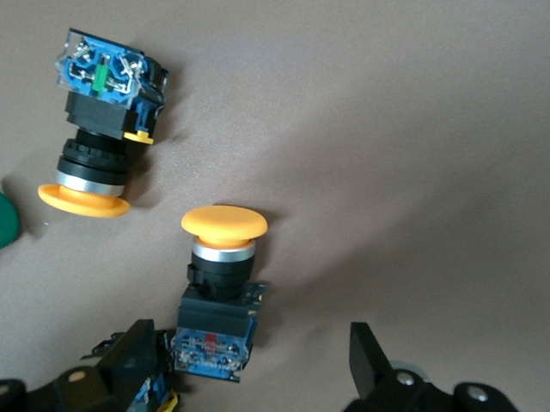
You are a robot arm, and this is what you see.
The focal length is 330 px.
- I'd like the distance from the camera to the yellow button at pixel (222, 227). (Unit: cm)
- About 14.3 centimetres.
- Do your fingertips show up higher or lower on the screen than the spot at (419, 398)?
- The fingertips are higher in the photo.
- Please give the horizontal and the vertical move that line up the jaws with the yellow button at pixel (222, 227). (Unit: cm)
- It needs 1.3 centimetres left and 5.3 centimetres up.
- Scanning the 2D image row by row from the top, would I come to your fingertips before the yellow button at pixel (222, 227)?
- No.
